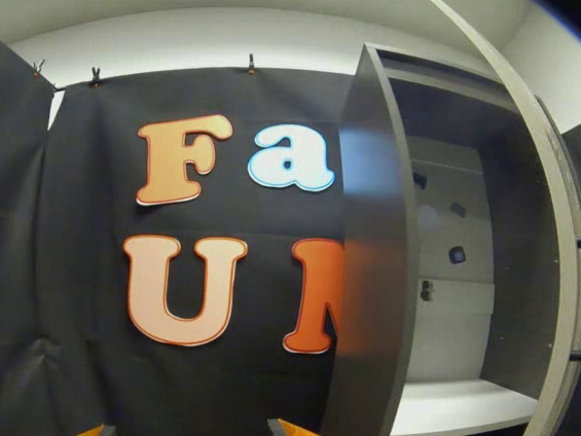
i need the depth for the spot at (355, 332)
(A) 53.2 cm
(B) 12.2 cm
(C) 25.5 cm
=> A
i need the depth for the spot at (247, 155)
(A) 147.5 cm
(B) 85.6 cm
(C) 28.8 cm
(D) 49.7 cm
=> B
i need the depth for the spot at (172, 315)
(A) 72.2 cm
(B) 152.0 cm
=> A
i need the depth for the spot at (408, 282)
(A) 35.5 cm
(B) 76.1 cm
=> A
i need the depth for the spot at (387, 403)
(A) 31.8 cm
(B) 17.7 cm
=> A
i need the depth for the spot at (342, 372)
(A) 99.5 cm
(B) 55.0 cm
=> B
